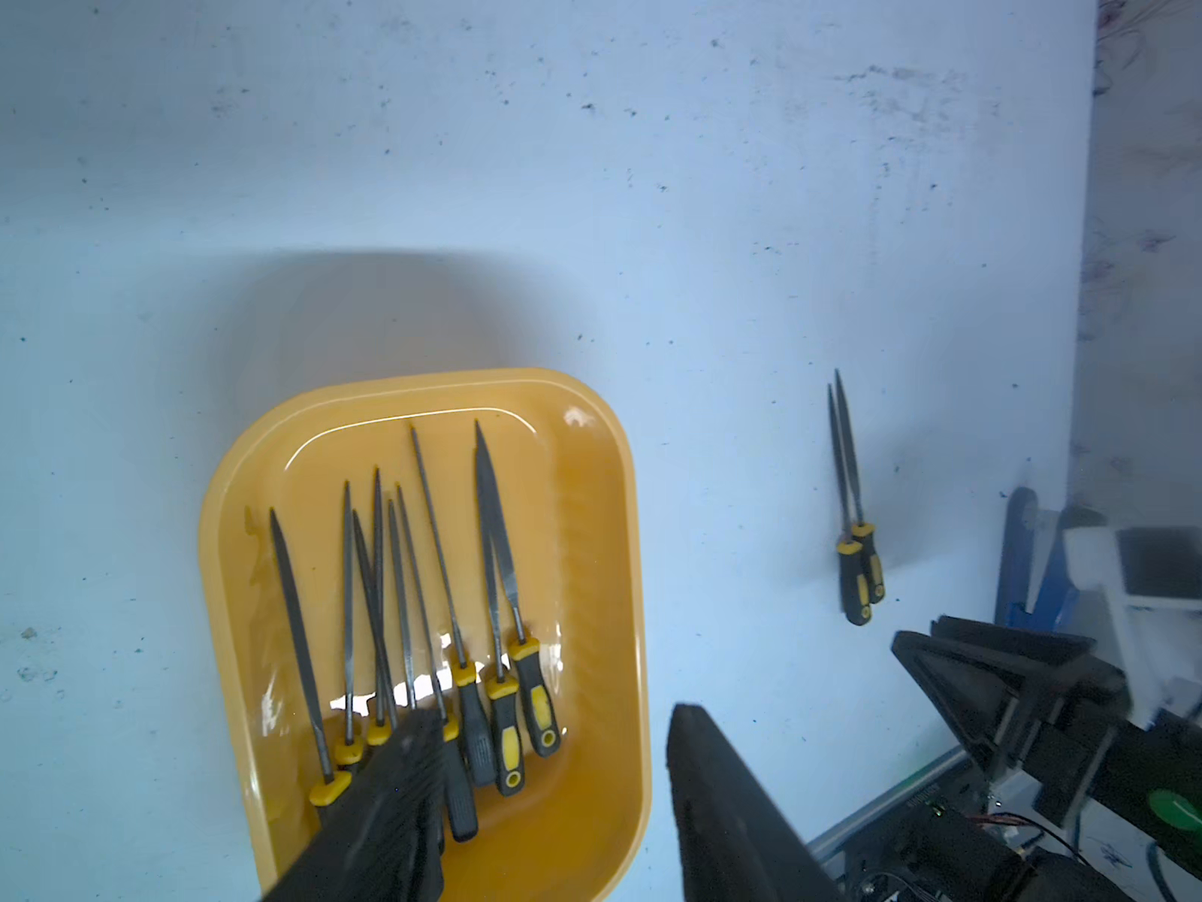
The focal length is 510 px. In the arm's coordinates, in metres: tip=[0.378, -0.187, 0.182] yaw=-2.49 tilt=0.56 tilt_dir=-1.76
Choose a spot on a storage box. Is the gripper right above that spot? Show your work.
Storage box: pixel (602, 546)
Where the gripper would land: (413, 517)
Error right in the image ≈ 0.085 m
Error up in the image ≈ -0.015 m
Image right, in the arm's axes = (cos(yaw), sin(yaw)) = (cos(-2.49), sin(-2.49)) = (-0.795, -0.606)
Image up, in the arm's axes = (-sin(yaw), cos(yaw)) = (0.606, -0.795)
Move = error right * image right + error up * image up = 0.085 * (-0.795, -0.606) + (-0.015) * (0.606, -0.795) = (-0.077, -0.040) m
Target = tip + move = (0.378, -0.187) + (-0.077, -0.040) = (0.301, -0.227) m
Distance to move = sqrt((-0.077)^2 + (-0.040)^2) = 0.087 m
Lined up (within 0.02 m)? 0.087 >= 0.02, so no
